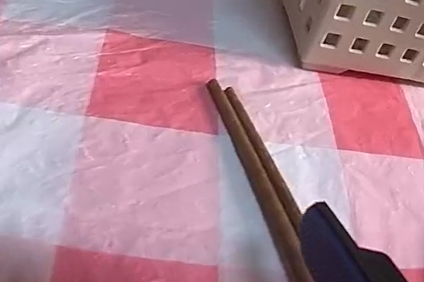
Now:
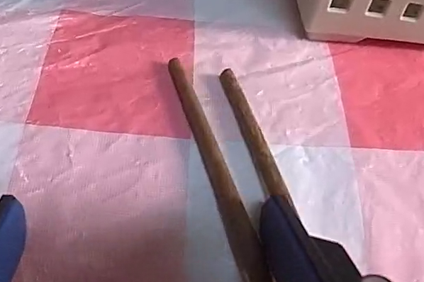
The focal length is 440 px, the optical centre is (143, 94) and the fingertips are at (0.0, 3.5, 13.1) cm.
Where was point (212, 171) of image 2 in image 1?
[246, 162]
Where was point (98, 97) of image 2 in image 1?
[145, 100]
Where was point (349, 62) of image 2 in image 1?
[335, 87]
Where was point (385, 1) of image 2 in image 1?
[365, 41]
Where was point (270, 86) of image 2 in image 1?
[275, 101]
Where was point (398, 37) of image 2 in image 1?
[373, 71]
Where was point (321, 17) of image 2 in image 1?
[315, 51]
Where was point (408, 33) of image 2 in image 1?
[381, 67]
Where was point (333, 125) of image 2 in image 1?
[323, 132]
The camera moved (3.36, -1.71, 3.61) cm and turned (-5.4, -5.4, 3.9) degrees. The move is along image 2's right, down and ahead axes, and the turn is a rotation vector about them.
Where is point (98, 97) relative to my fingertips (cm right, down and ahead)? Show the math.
Match in image 1: (145, 100)
Lens distortion: small
With the camera's turn undone = (145, 100) rotated by (5.4, 5.4, -3.9) degrees = (186, 57)
Parallax in x = 186 − 98 = 88 px
Pixels from centre = 186 − 143 = 43 px
Depth = (focal length × move right − pixels from centre × move ahead) ÷ parallax = (440 × 3.36 − 43 × 3.61) ÷ 88 = (1478.4 − 155.23) ÷ 88 = 1323.17 ÷ 88 = 15.0 cm
Right of the camera = (x − centre x) × depth ÷ focal length = (98 − 143) × 15.0 ÷ 440 = -1.5 cm
Down from the camera = (y − centre y) × depth ÷ focal length = (97 − 94) × 15.0 ÷ 440 = 0.1 cm
From the fingertips = (right, down, depth) − fingertips = (-1.5, 0.1, 15.0) − (0.0, 3.5, 13.1) = (-1.5, -3.4, 1.9) cm
Between the fingers? no
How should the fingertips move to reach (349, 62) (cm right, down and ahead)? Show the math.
Match in image 1: (335, 87)
Lens distortion: large, but it mostly cancels out here
With the camera's turn undone = (335, 87) rotated by (5.4, 5.4, -3.9) degrees = (386, 29)
Parallax in x = 386 − 349 = 37 px
Pixels from centre = 386 − 143 = 243 px
Depth = (focal length × move right − pixels from centre × move ahead) ÷ parallax = (440 × 3.36 − 243 × 3.61) ÷ 37 = (1478.4 − 877.23) ÷ 37 = 601.17 ÷ 37 = 16.2 cm
Right of the camera ≈ 8.2 cm
Down from the camera ≈ -1.3 cm
From the fingertips = (right, down, depth) − fingertips = (8.2, -1.3, 16.2) − (0.0, 3.5, 13.1) = (8.2, -4.8, 3.1) cm
Between the fingers? no
